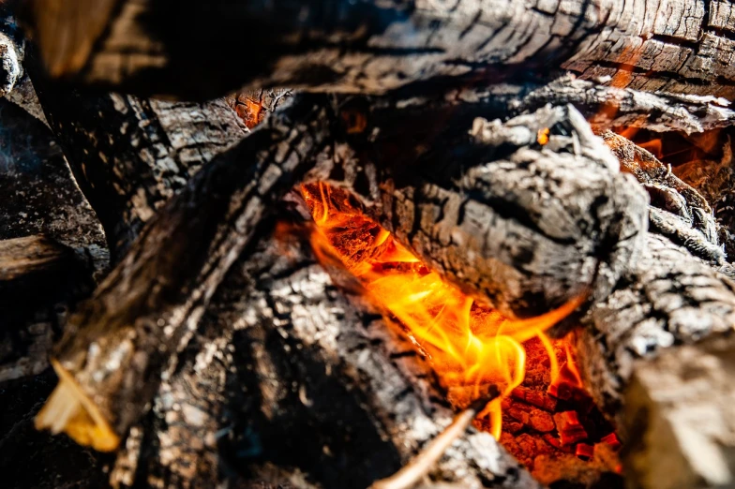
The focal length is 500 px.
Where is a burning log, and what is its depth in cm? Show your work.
Pixel: (178, 292)
Opposite edges: (57, 430), (307, 98)
Apparent size = sqrt((307 - 57)^2 + (430 - 98)^2) = 416 px
Real size: about 17.8 cm
Depth = focal length * real size / apparent size = 500 * 17.8 / 416 = 21.4 cm
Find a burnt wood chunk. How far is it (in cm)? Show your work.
Pixel: (133, 150)
Opposite edges: (62, 146), (236, 142)
Apparent size = sqrt((236 - 62)^2 + (146 - 142)^2) = 174 px
Real size: about 10.1 cm
Depth = focal length * real size / apparent size = 500 * 10.1 / 174 = 29.0 cm
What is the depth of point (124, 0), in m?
0.148
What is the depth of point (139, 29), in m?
0.157
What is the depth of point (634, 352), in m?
0.220
